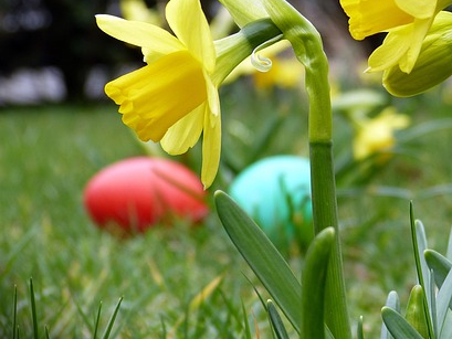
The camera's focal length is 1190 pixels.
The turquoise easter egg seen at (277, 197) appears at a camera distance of 0.624 m.
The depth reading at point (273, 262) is 0.306 m.
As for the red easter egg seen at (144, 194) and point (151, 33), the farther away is the red easter egg seen at (144, 194).
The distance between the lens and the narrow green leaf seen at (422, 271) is 0.361 m.
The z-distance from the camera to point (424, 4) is 0.282 m.
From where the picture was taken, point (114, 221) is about 0.653 m away.
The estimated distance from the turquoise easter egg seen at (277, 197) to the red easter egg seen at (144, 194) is 0.084 m.
